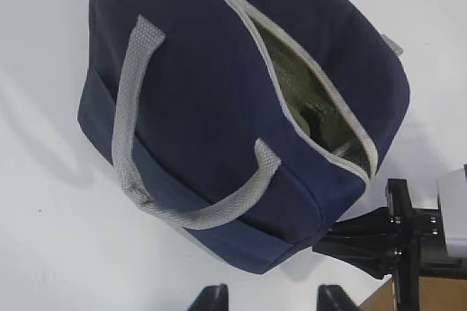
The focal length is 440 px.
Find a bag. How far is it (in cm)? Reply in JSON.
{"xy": [229, 117], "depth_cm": 27.9}
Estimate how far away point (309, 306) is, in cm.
47.1
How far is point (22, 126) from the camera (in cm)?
42.6
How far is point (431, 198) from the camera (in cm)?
56.9
